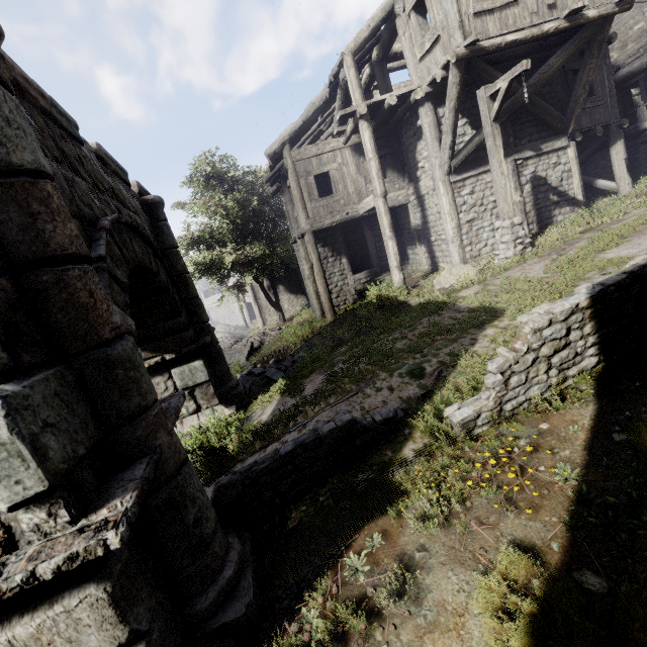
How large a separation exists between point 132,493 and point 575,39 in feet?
47.8

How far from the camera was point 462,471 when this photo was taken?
11.2ft

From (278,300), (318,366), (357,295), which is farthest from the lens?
(278,300)

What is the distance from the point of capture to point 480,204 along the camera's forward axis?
1156cm

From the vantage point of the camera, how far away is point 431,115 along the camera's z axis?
10.8 m

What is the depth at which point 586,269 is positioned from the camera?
6020 mm

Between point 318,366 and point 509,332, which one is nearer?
point 509,332

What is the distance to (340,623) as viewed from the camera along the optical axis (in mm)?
2629

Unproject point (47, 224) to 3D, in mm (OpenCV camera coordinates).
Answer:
(-1936, -690, 2266)

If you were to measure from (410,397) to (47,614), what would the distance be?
398 centimetres

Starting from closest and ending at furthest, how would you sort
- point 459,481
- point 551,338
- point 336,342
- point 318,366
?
point 459,481, point 551,338, point 318,366, point 336,342

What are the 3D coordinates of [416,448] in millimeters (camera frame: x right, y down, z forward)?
(1088, 1468, 3805)

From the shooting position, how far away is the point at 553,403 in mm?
3707

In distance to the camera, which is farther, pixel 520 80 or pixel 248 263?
pixel 248 263

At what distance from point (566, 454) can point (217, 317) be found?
6263 cm

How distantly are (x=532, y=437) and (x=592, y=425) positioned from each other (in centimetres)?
56

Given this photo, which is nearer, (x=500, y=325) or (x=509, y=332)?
(x=509, y=332)

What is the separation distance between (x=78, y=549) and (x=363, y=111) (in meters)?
12.2

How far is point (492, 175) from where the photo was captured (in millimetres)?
9328

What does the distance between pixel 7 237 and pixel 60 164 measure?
196 cm

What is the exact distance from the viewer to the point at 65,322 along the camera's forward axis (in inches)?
89.7

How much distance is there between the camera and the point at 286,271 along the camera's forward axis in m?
31.9

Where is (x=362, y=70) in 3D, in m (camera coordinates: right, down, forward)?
(1.69, -10.97, 14.02)
